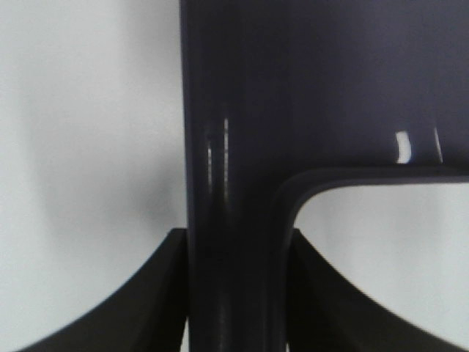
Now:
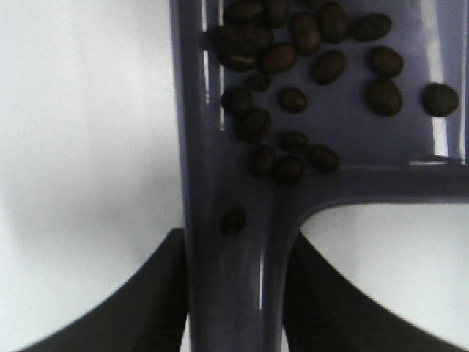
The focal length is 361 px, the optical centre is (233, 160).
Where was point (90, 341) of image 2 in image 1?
on the gripper
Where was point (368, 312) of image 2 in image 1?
on the gripper
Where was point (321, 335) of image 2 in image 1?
on the gripper
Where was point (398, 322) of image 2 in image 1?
on the gripper
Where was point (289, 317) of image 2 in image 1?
on the gripper
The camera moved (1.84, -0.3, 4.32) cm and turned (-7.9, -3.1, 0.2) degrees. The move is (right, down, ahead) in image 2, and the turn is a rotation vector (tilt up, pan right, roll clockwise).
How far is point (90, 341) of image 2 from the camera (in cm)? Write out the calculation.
Match in image 1: it moves with the camera, so can't triangulate
Estimated depth ≈ 6.2 cm
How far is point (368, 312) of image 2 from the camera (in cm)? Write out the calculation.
Match in image 1: it moves with the camera, so can't triangulate
Estimated depth ≈ 7.2 cm
